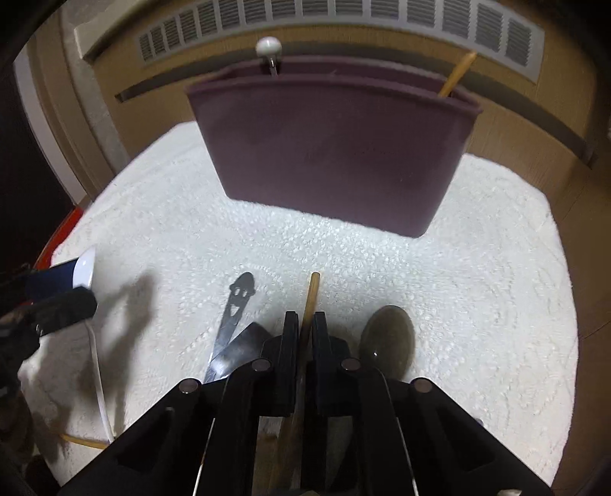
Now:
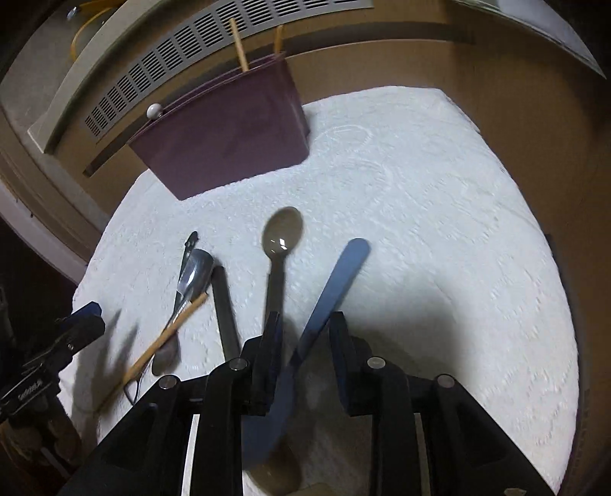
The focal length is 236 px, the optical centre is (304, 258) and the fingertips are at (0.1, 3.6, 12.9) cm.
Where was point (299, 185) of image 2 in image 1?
[415, 277]
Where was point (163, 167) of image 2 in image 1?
[222, 142]
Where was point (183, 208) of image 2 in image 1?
[233, 215]
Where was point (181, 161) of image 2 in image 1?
[254, 150]
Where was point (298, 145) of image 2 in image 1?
[425, 213]
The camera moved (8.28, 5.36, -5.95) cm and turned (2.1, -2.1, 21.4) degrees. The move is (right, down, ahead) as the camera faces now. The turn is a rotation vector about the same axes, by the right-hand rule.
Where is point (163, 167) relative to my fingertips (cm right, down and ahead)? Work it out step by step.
In image 1: (222, 142)
Lens distortion: too large to triangulate
Estimated depth ≈ 21.6 cm
Right of the camera ≈ -15.9 cm
Down from the camera ≈ -10.3 cm
From the fingertips = (right, down, depth) − fingertips = (-15.9, -10.3, 21.6) − (0.1, 3.6, 12.9) = (-16.0, -13.9, 8.7) cm
Would closing now pinch that exact spot? no
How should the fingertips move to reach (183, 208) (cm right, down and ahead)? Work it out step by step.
In image 1: (233, 215)
Lens distortion: too large to triangulate
Estimated depth ≈ 24.8 cm
Right of the camera ≈ -14.3 cm
Down from the camera ≈ -6.0 cm
From the fingertips = (right, down, depth) − fingertips = (-14.3, -6.0, 24.8) − (0.1, 3.6, 12.9) = (-14.4, -9.6, 11.9) cm
Would closing now pinch that exact spot? no
